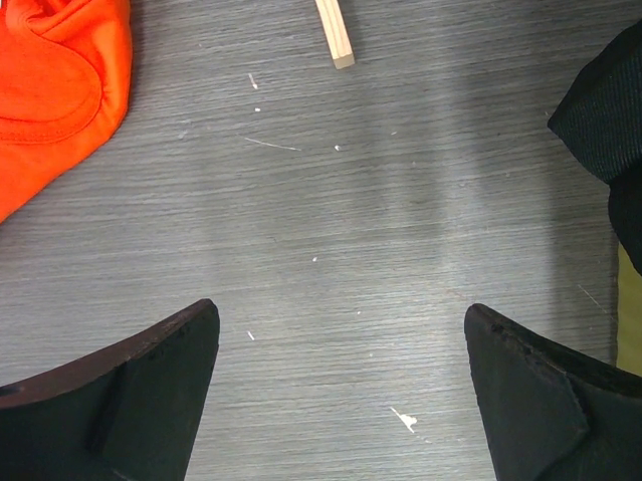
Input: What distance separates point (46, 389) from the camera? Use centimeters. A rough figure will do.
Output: 8
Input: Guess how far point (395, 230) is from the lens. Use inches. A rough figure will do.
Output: 11
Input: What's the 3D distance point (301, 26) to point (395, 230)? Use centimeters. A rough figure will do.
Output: 14
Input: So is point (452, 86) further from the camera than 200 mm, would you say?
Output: Yep.
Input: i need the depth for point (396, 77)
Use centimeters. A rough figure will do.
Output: 26
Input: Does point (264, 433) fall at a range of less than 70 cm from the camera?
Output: Yep.
